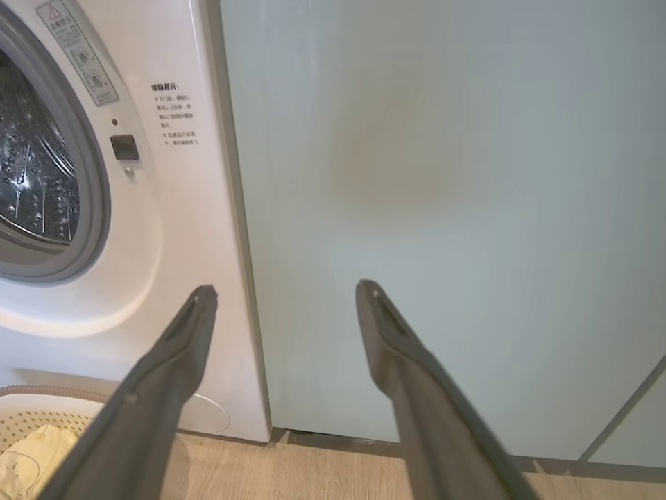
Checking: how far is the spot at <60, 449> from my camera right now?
43.8 cm
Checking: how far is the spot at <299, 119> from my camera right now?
24.9 cm
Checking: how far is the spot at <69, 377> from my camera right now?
46.2 cm
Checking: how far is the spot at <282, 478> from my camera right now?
50.0 cm
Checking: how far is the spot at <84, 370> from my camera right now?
44.7 cm
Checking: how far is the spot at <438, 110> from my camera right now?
24.5 cm
